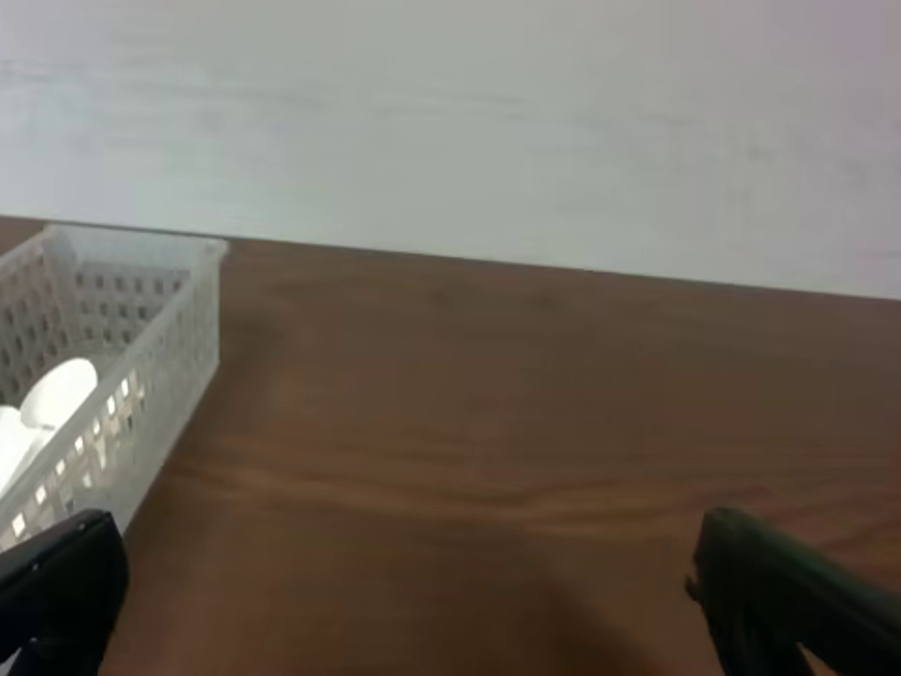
To bring the tool in line with the white basket near (160, 355), nudge it left.
Along the tool axis, the white basket near (160, 355) sits beyond the tool tip by 0.202 m.
